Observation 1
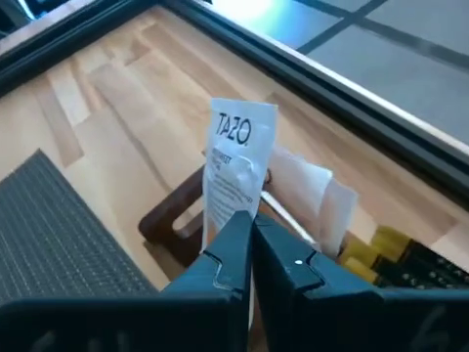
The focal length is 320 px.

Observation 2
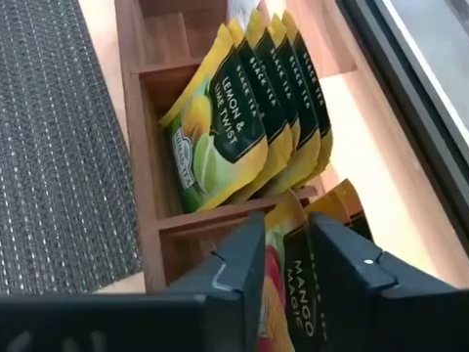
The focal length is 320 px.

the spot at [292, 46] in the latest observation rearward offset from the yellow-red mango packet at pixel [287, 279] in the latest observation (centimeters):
2.1
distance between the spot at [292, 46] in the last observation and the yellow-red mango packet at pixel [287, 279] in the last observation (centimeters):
9.0
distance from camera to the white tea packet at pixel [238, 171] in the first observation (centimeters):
12.3
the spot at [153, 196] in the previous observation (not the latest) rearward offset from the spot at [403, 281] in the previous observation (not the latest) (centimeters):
14.6
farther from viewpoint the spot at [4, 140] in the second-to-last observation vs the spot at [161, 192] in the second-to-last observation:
spot at [4, 140] in the second-to-last observation
